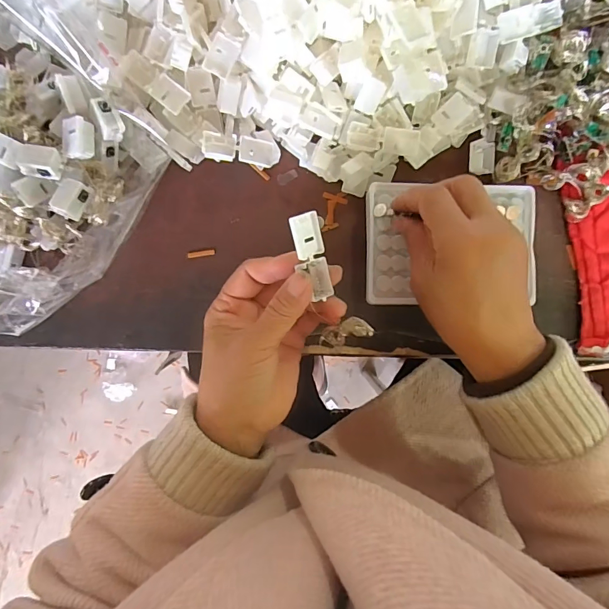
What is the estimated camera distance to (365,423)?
1.308 ft

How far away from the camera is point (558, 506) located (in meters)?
0.259

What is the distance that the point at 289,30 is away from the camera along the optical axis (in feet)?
0.896

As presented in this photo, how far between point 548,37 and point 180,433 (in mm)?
387

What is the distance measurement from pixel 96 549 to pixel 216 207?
26.1cm

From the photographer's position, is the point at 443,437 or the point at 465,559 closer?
the point at 465,559

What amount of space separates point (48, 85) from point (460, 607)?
0.409m

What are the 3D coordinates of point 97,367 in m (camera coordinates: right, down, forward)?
(-0.523, 0.158, 1.035)

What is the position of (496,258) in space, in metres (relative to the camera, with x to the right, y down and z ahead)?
(0.113, -0.027, 0.240)

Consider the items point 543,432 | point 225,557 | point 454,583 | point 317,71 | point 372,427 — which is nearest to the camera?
point 454,583

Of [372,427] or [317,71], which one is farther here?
[372,427]

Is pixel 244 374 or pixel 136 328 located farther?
pixel 136 328

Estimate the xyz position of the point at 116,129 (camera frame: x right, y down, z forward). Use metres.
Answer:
(-0.135, -0.125, 0.293)

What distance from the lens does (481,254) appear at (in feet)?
0.786

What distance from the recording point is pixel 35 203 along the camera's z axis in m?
0.302

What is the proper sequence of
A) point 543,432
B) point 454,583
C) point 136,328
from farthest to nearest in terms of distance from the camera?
1. point 136,328
2. point 543,432
3. point 454,583

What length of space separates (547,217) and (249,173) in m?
0.256

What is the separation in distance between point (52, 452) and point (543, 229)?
1.160 m

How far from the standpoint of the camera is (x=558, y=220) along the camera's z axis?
348 mm

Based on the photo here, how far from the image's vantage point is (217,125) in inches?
13.05

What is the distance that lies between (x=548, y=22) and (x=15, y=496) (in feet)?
4.368

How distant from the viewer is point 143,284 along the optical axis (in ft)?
1.104

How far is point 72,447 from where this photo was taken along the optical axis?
1032 millimetres
